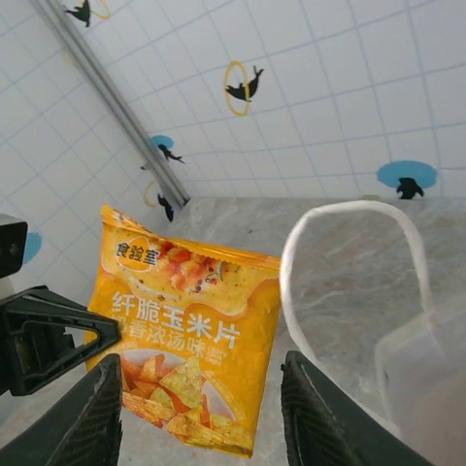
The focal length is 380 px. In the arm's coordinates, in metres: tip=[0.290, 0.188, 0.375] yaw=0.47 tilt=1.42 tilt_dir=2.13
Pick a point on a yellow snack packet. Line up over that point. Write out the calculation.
Yellow snack packet: at (194, 305)
Going straight down, the gripper lands: below the image
Offset right in the image: about -0.048 m
Offset up in the image: about 0.110 m
Image right, in the arm's axes = (cos(yaw), sin(yaw)) = (cos(0.47), sin(0.47)) = (0.892, 0.453)
Image up, in the arm's axes = (-sin(yaw), cos(yaw)) = (-0.453, 0.892)
Move = offset right * image right + offset up * image up = -0.048 * (0.892, 0.453) + 0.110 * (-0.453, 0.892) = (-0.093, 0.076) m
New position = tip + move = (0.290, 0.188) + (-0.093, 0.076) = (0.197, 0.264) m
Length of the move = sqrt((-0.093)^2 + 0.076^2) = 0.120 m
Lined up before moving (within 0.02 m)? 0.120 >= 0.02, so no
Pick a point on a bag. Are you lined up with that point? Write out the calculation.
Bag: at (438, 363)
Going straight down, the gripper lands: below the image
Offset right in the image: about 0.064 m
Offset up in the image: about 0.065 m
Image right, in the arm's axes = (cos(yaw), sin(yaw)) = (cos(0.47), sin(0.47)) = (0.892, 0.453)
Image up, in the arm's axes = (-sin(yaw), cos(yaw)) = (-0.453, 0.892)
Move = offset right * image right + offset up * image up = 0.064 * (0.892, 0.453) + 0.065 * (-0.453, 0.892) = (0.028, 0.087) m
New position = tip + move = (0.290, 0.188) + (0.028, 0.087) = (0.318, 0.275) m
Length of the move = sqrt(0.028^2 + 0.087^2) = 0.091 m
Lined up (within 0.02 m)? 0.091 >= 0.02, so no
